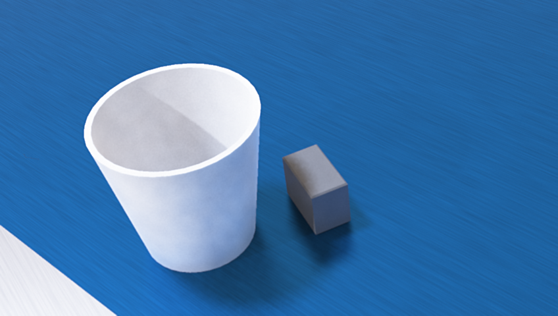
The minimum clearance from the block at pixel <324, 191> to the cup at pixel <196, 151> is 1.8 cm.
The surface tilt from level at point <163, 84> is 81 degrees.
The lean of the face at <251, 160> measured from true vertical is 9 degrees.
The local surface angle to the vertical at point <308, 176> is 90 degrees.
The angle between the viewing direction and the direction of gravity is 49 degrees.
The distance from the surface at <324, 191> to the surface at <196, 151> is 8.0 cm.
